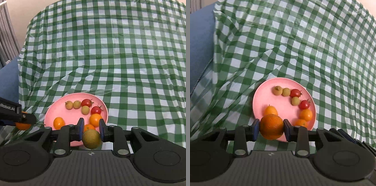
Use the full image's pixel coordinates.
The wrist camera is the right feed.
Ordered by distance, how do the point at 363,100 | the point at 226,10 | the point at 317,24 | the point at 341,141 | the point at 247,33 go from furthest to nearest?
the point at 363,100 → the point at 317,24 → the point at 247,33 → the point at 226,10 → the point at 341,141

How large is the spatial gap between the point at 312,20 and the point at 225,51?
0.417 m

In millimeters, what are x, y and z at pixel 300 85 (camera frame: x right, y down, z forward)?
(59, -25, 354)

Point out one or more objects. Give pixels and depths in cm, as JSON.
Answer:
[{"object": "pink plate", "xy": [260, 100], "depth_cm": 29.2}]

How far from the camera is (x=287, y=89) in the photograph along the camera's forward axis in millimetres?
328

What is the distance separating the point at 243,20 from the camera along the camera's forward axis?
341mm

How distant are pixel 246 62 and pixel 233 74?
69mm

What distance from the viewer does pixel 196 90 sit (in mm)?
212

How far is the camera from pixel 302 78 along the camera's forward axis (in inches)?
15.94

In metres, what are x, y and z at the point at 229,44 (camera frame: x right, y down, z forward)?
(-0.194, -0.184, 0.330)

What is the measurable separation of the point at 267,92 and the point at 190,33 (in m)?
0.286

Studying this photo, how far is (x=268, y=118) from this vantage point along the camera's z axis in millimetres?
129

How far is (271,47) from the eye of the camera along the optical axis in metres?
0.418

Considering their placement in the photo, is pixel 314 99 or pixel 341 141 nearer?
pixel 341 141

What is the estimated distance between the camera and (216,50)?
23.2cm

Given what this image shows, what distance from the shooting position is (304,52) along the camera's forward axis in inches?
18.72

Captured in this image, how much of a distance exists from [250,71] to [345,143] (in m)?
0.332

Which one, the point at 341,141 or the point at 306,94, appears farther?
the point at 306,94
